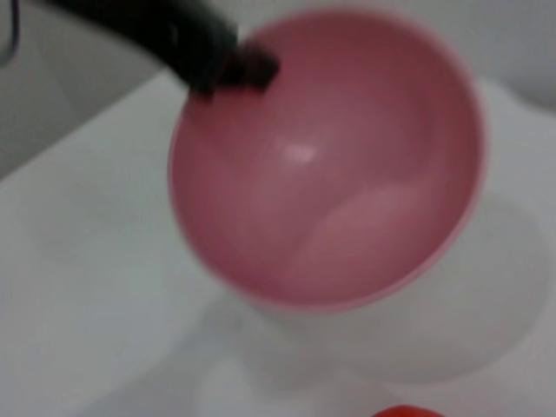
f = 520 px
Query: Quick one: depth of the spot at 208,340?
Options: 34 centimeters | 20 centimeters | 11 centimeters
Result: 34 centimeters
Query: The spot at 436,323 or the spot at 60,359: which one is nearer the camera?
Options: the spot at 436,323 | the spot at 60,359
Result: the spot at 436,323
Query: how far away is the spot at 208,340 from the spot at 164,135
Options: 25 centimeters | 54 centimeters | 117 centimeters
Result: 25 centimeters
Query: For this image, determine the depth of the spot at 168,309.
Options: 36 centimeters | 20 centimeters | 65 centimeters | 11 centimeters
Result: 36 centimeters
